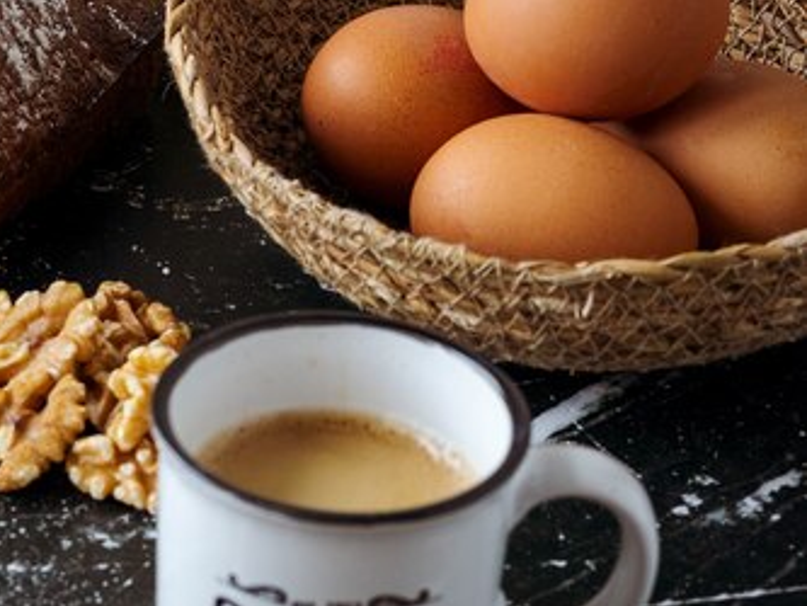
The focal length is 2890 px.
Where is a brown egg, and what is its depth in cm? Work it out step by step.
Pixel: (551, 195)
Endpoints: (418, 180), (689, 209)
Apparent size = √((689 − 418)² + (209 − 180)²) = 273 px
True size ≈ 5.5 cm
Depth = focal length × true size / apparent size = 2890 × 5.5 / 273 = 58.2 cm
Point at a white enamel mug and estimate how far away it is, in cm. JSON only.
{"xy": [359, 585], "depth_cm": 48.8}
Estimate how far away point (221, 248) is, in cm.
67.2
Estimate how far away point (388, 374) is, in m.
0.528
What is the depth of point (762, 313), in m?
0.568
